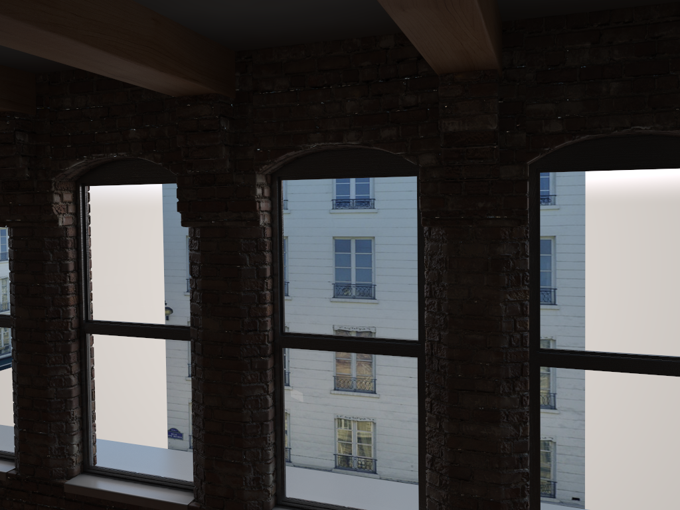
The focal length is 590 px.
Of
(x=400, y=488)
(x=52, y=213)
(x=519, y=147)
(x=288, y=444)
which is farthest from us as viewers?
(x=52, y=213)

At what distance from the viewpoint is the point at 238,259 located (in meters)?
3.43

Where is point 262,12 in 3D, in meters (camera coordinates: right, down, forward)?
(-0.35, -0.99, 2.70)

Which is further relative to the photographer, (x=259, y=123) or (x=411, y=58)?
(x=259, y=123)

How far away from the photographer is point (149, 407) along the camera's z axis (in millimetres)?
3880

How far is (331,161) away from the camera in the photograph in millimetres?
3388

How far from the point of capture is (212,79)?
10.2ft

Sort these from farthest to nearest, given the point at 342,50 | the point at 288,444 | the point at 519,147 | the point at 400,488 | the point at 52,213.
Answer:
the point at 52,213, the point at 288,444, the point at 400,488, the point at 342,50, the point at 519,147

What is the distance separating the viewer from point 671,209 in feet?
9.38

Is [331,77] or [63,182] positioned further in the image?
[63,182]

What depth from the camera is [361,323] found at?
11.2 ft

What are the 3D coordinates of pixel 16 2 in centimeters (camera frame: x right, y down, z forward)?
(-108, -75, 196)

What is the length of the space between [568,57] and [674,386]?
1671 mm

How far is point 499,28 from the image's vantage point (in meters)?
2.67

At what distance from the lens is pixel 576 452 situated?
9.91ft

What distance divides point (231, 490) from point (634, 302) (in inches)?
98.0

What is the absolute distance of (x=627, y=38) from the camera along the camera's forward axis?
8.81 feet

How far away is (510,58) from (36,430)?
3.80 m

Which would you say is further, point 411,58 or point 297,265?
point 297,265

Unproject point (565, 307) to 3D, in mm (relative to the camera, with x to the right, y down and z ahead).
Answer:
(1163, 413, 3036)

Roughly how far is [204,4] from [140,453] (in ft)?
9.55

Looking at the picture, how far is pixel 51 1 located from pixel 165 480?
3.02m

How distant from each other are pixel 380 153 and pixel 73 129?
198cm
